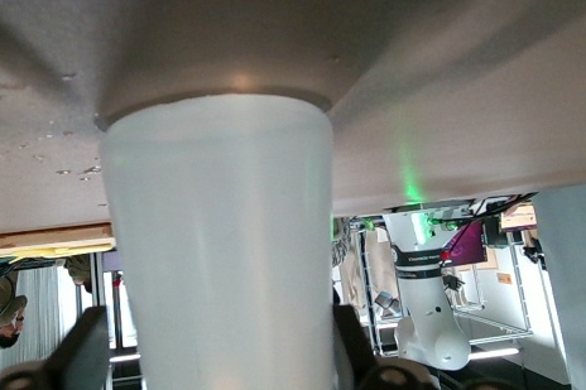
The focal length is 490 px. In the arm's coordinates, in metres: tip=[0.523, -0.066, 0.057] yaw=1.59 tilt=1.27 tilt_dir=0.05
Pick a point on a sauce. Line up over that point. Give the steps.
Sauce: at (224, 254)
Where the gripper would land: (204, 140)
Offset right in the image ≈ 0.006 m
Offset up in the image ≈ 0.050 m, after correcting for the viewing angle (in raw pixels, the point is below the landing spot)
Image right, in the arm's axes = (cos(yaw), sin(yaw)) = (cos(1.59), sin(1.59)) = (-0.019, 1.000)
Image up, in the arm's axes = (-sin(yaw), cos(yaw)) = (-1.000, -0.019)
Move = offset right * image right + offset up * image up = 0.006 * (-0.019, 1.000) + 0.050 * (-1.000, -0.019) = (-0.050, 0.005) m
New position = tip + move = (0.523, -0.066) + (-0.050, 0.005) = (0.473, -0.061) m
Length of the move = sqrt((-0.050)^2 + 0.005^2) = 0.050 m
Lined up to begin with (within 0.02 m)? 0.050 >= 0.02, so no
